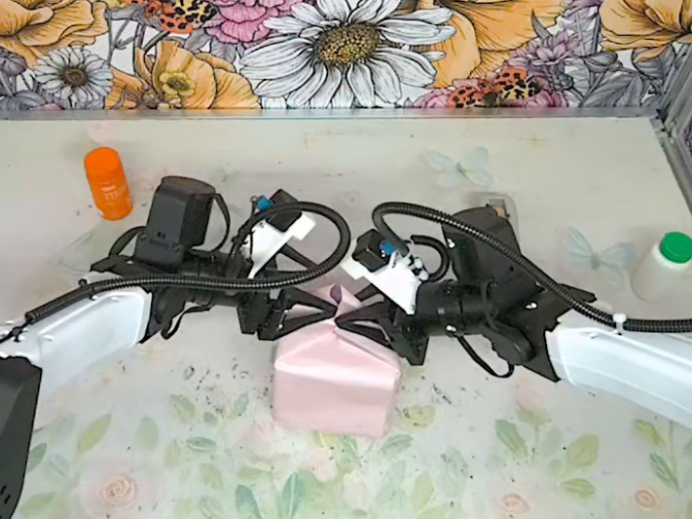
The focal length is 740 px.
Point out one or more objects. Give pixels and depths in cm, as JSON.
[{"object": "orange tube bottle", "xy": [107, 178], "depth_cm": 105.1}]
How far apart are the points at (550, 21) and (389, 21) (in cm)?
25.2
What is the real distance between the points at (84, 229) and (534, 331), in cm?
69.4
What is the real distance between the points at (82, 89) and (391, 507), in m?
0.821
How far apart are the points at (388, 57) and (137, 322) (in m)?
0.716
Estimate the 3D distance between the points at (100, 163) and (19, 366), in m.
0.599
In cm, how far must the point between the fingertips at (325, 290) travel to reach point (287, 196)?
13.7
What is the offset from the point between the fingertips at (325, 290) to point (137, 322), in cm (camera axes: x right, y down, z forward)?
-17.3, 0.1, -18.7
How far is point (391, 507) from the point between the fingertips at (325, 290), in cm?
25.9
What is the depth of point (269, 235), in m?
0.757
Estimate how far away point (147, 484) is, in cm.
85.5
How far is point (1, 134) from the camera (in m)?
1.240
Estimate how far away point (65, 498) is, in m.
0.844
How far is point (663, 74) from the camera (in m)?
1.247
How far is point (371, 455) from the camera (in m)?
0.879
